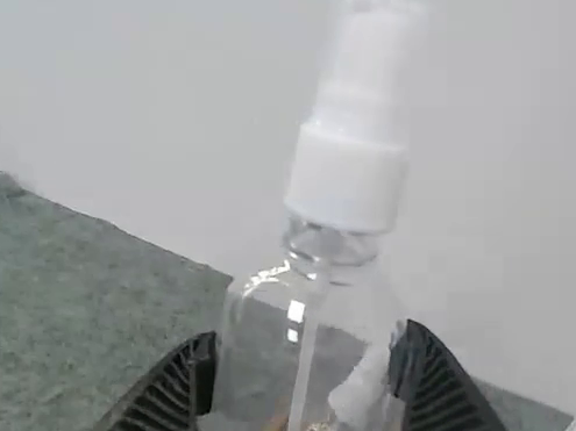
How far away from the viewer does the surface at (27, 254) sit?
16.7 inches.
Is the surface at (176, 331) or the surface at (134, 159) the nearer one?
The surface at (176, 331).
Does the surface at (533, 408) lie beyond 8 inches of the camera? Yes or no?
Yes.
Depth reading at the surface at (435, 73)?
14.3 inches.
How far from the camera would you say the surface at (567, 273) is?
14.9 inches.
